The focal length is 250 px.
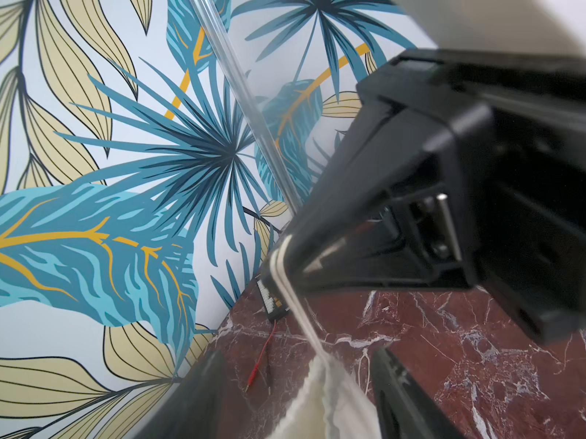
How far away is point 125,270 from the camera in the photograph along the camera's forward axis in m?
0.467

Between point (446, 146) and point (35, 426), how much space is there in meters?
0.610

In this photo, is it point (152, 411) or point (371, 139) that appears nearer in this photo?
point (371, 139)

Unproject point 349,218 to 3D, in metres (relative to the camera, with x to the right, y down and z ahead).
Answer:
(0.019, 0.000, 0.081)

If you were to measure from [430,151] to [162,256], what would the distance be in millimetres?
559

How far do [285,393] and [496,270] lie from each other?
460 mm

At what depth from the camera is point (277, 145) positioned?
28.97 inches

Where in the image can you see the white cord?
(299, 315)

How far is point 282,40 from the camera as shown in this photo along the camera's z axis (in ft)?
1.746

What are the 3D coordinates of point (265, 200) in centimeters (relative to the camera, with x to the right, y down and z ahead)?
(-8.4, -5.5, 75.9)

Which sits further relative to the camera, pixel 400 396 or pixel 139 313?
pixel 139 313

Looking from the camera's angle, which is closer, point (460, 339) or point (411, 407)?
point (411, 407)

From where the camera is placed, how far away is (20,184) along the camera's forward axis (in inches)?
14.13

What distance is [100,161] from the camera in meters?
0.433

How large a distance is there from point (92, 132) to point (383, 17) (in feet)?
1.751

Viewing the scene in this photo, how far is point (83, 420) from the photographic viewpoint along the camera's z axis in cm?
42.0

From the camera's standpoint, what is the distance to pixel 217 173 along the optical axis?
62.1 cm

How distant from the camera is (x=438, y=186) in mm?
67
